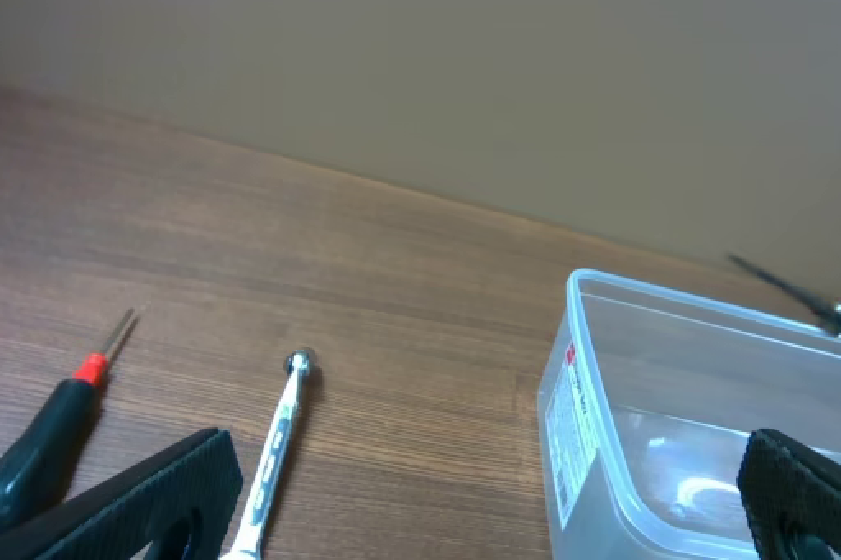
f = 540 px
(1) Which lies nearer to the arm's fingertips, the container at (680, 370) or the screwdriver?
[a] the screwdriver
[b] the container
Solution: a
(2) how far r the fingers from the wrench
[a] 24.6 cm
[b] 5.2 cm
[c] 11.3 cm
Solution: a
